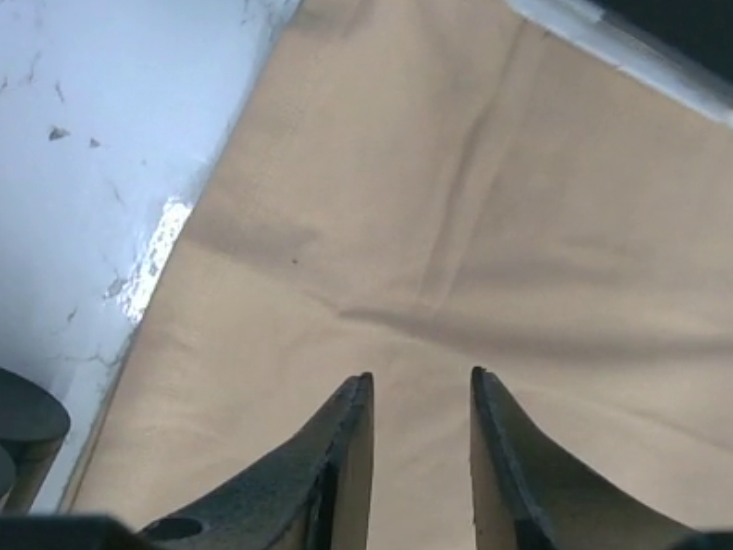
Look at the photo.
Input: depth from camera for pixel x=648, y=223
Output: 33.8 cm.
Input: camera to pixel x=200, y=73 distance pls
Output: 31.5 cm.
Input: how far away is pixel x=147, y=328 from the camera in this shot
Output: 32.2 cm.
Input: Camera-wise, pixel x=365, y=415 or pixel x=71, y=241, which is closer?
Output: Pixel x=365, y=415.
